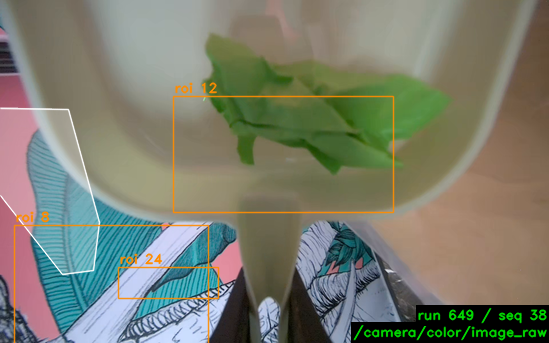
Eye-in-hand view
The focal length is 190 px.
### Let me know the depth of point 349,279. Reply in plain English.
As far as I can tell, point 349,279 is 435 millimeters from the camera.

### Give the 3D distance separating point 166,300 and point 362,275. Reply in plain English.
The estimated distance from point 362,275 to point 166,300 is 411 millimeters.

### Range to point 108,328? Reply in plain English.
In camera coordinates, point 108,328 has a depth of 267 millimeters.

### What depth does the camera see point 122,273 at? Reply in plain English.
Point 122,273 appears at a camera distance of 288 millimeters.

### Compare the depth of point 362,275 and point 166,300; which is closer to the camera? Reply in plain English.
Of point 166,300 and point 362,275, the one nearer the lens is point 166,300.

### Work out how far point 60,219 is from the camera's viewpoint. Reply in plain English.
Measured from the camera, point 60,219 is 278 millimeters away.

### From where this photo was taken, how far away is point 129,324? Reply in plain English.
The distance from the camera to point 129,324 comes out to 277 millimeters.

